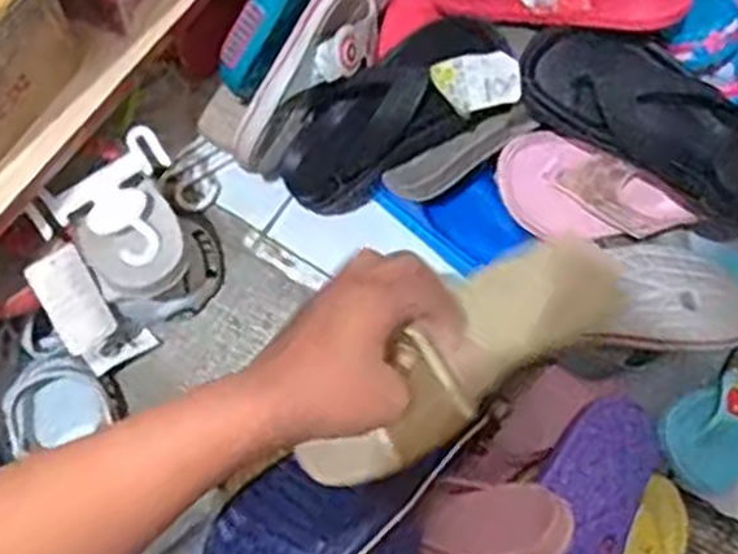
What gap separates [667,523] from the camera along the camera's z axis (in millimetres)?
675

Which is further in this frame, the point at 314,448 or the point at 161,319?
the point at 161,319

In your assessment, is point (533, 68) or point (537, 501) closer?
point (537, 501)

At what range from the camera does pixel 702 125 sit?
25.36 inches

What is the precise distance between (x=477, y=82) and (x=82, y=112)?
285 mm

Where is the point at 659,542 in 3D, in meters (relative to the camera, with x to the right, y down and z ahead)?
(0.212, 0.194, 0.658)

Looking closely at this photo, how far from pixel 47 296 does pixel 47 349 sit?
0.083 metres

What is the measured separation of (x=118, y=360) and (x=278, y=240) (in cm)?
17.3

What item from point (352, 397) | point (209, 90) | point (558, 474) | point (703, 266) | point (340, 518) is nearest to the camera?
point (352, 397)

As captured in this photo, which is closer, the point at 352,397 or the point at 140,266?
the point at 352,397

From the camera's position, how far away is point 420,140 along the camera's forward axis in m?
0.709

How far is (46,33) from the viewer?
1.842ft

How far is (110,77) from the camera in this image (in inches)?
24.45

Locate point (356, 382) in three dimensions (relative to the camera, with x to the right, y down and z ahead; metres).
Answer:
(-0.007, 0.058, 0.489)

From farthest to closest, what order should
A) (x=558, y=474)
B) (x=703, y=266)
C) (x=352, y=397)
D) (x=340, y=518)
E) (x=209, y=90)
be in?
(x=209, y=90) > (x=703, y=266) > (x=558, y=474) > (x=340, y=518) > (x=352, y=397)

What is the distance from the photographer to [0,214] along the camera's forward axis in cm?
58.9

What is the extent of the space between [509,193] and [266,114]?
0.204m

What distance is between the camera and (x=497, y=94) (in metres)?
0.660

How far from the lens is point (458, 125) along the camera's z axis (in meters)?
0.703

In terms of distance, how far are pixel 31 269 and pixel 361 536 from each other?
0.321 metres

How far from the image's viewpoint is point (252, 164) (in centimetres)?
73.4

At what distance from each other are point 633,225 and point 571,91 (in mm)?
120

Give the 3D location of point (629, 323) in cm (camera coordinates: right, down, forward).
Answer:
(20.0, 3.6, 68.8)
